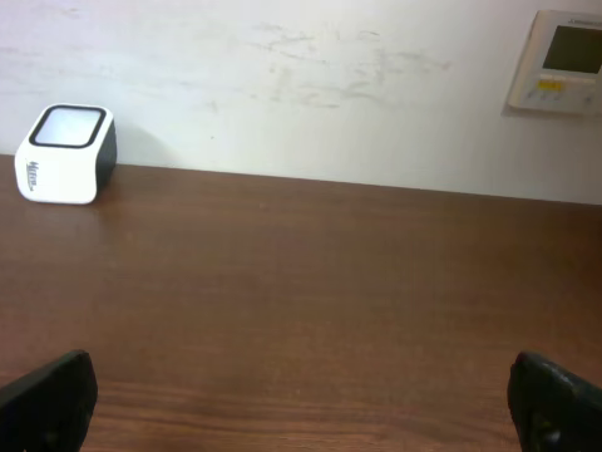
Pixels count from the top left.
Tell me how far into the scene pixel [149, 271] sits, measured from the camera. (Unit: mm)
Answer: 394
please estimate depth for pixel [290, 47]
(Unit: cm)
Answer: 55.5
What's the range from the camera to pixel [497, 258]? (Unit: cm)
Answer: 49.4
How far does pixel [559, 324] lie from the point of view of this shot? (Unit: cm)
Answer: 39.5
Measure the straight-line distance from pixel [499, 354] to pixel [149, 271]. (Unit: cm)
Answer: 32.8
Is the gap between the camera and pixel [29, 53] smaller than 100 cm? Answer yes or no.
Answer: yes
